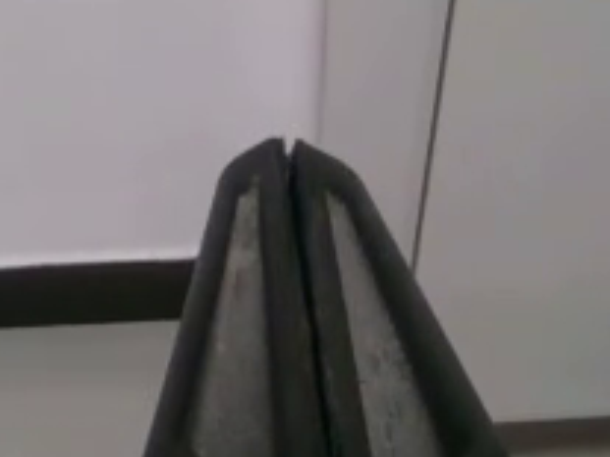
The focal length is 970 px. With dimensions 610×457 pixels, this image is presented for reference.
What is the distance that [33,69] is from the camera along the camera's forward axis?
0.647 meters

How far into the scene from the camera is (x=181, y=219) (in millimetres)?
738

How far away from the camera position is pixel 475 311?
1.764 feet

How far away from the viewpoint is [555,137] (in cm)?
47.2

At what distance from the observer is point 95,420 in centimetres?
71.4

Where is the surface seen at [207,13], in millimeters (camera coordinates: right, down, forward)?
(-68, -146, 644)

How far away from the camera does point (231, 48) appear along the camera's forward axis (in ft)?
2.173

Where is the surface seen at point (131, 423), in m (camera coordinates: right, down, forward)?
(-0.133, 0.145, 0.710)

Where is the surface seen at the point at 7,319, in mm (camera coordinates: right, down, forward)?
(-240, 73, 749)

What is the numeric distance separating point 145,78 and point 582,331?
12.98 inches

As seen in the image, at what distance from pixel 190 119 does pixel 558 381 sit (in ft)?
1.004

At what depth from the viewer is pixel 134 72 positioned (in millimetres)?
661

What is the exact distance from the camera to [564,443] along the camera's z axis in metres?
0.728

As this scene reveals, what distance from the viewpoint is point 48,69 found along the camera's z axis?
0.649 m

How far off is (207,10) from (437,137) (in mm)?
248
